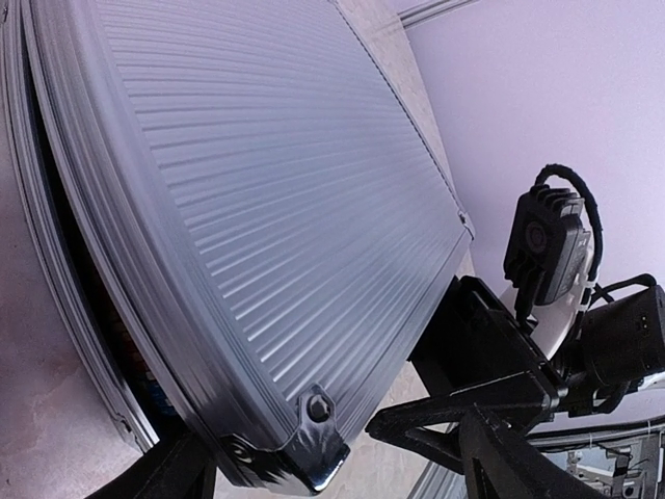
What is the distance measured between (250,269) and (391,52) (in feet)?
1.85

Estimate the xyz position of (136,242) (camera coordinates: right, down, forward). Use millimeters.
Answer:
(-39, -1, 66)

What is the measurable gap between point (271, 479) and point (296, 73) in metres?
0.15

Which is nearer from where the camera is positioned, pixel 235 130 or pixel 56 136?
pixel 56 136

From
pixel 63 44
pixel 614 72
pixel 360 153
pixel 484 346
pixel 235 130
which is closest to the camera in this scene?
pixel 63 44

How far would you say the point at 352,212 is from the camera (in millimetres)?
138

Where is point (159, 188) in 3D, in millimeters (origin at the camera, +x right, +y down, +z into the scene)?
(-37, -13, 71)

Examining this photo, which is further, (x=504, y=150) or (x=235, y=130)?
(x=504, y=150)

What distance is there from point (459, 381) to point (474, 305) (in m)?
0.04

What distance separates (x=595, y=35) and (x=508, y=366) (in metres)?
0.75

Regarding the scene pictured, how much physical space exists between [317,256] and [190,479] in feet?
0.24

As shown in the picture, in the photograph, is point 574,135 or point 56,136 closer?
point 56,136

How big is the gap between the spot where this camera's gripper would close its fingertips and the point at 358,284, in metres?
0.05

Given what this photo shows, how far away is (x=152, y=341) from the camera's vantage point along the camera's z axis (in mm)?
69

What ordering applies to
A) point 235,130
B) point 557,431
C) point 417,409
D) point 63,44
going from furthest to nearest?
point 557,431 > point 417,409 > point 235,130 > point 63,44

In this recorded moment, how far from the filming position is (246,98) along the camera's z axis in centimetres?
11.4

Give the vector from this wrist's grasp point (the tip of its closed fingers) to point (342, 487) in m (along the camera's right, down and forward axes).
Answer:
(0.005, 0.118, 0.131)

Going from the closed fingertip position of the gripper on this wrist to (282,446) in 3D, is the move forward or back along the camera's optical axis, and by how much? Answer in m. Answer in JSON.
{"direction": "back", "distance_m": 0.025}

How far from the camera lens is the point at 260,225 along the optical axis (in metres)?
0.10

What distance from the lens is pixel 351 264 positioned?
123 mm

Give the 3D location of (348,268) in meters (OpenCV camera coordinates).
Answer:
(0.005, 0.006, 0.121)

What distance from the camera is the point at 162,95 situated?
0.281 feet

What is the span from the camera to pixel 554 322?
167 millimetres

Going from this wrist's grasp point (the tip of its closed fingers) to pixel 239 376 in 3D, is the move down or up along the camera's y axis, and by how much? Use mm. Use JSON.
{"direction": "up", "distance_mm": 25}

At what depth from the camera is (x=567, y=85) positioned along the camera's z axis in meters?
0.58

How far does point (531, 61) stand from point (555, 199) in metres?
0.67

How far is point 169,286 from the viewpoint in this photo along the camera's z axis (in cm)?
6.7
